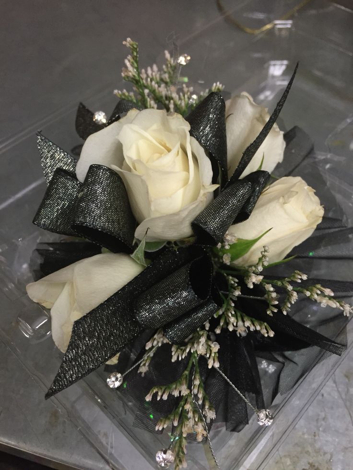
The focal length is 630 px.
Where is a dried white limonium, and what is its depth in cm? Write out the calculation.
Location: (159, 84)
Edge pixels: (123, 69), (201, 100)
Apparent size = √((201 - 123)² + (100 - 69)²) = 84 px
True size ≈ 4.1 cm
Depth = focal length × true size / apparent size = 630 × 4.1 / 84 = 30.8 cm
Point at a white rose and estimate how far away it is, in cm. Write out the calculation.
Location: (155, 170)
Edge pixels: (116, 121), (191, 235)
Apparent size = √((191 - 116)² + (235 - 121)²) = 136 px
True size ≈ 4.9 cm
Depth = focal length × true size / apparent size = 630 × 4.9 / 136 = 22.7 cm
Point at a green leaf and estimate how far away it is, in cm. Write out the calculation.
Location: (240, 247)
Edge pixels: (218, 255), (271, 229)
Apparent size = √((271 - 218)² + (255 - 229)²) = 59 px
True size ≈ 2.3 cm
Depth = focal length × true size / apparent size = 630 × 2.3 / 59 = 24.6 cm
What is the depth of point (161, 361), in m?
0.267
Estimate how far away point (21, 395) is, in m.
0.346
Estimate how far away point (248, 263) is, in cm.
25.4
